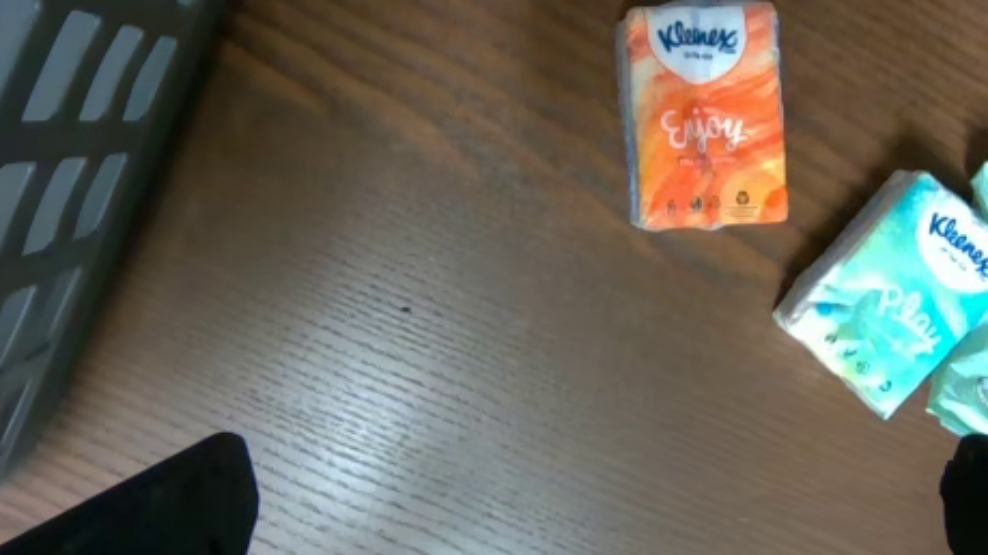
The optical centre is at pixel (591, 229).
Assuming the axes x right, y down, z forward, what is the location of the mint wipes pouch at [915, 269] in mm relative to the camera?
Answer:
(110, 14, 238)
Using the camera axes x right, y down, z forward, what are the x, y, z coordinates of the orange Kleenex pack in mm?
Answer:
(36, -61, 230)
